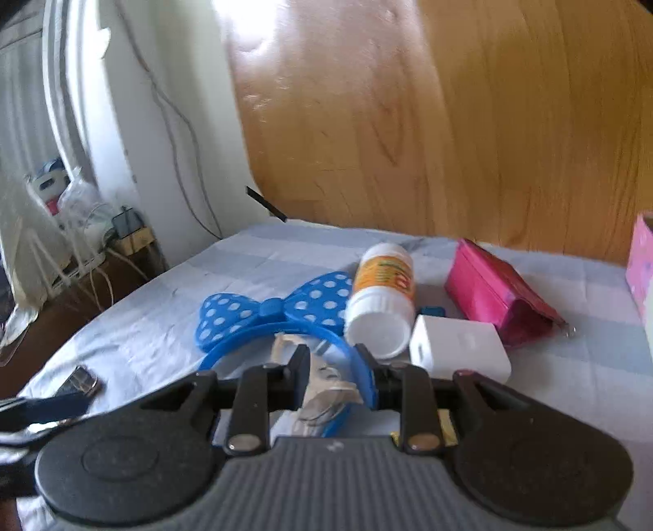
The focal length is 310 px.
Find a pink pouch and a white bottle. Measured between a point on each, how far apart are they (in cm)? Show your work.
Pink pouch: at (484, 284), depth ≈ 18.9 cm
White bottle: at (379, 316), depth ≈ 17.7 cm
Gap across the image ≈ 7.7 cm
Depth gap = 18.9 - 17.7 = 1.2 cm
Total distance = √(gap across the image² + depth gap²) = √(7.7² + 1.2²) = 7.8 cm
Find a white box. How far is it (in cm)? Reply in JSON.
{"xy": [445, 345], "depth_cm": 14.8}
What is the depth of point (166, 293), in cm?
37.8
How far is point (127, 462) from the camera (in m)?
0.042
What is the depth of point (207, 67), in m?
0.425
